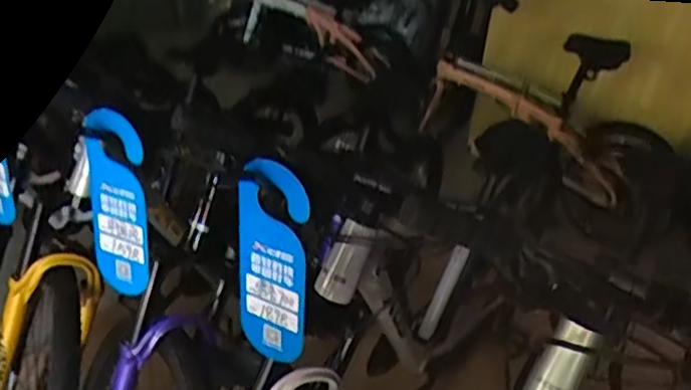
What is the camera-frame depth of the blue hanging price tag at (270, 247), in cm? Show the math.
Edges: (274, 160), (274, 361)
Actual span parallel to the image plane: about 23.9 cm
Span in pixels = 361 - 160 = 201 px
Focal length: about 680 px
Depth = focal length * actual span / span in pixels = 680 * 23.9 / 201 = 80.9 cm
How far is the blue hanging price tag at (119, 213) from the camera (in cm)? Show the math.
Edges: (109, 108), (128, 296)
Actual span parallel to the image plane: about 25.7 cm
Span in pixels = sqrt((128 - 109)^2 + (296 - 108)^2) = 189 px
Depth = focal length * actual span / span in pixels = 680 * 25.7 / 189 = 92.5 cm
